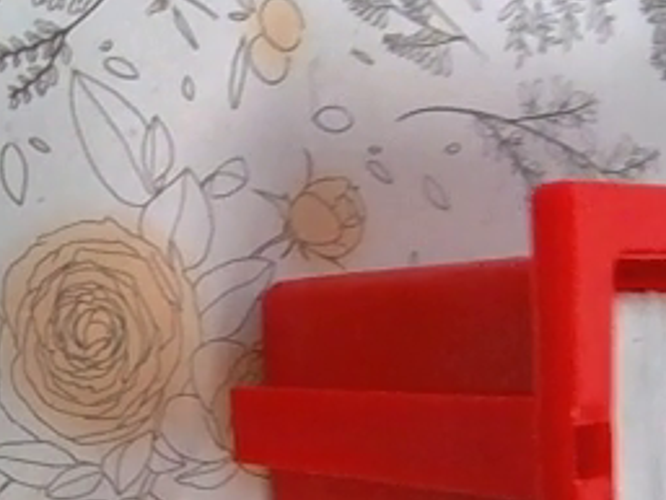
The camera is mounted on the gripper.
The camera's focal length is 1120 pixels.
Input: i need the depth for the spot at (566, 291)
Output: 14.6 centimetres.
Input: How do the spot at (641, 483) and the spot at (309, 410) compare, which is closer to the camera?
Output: The spot at (641, 483).
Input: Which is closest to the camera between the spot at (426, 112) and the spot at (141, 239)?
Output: The spot at (141, 239).
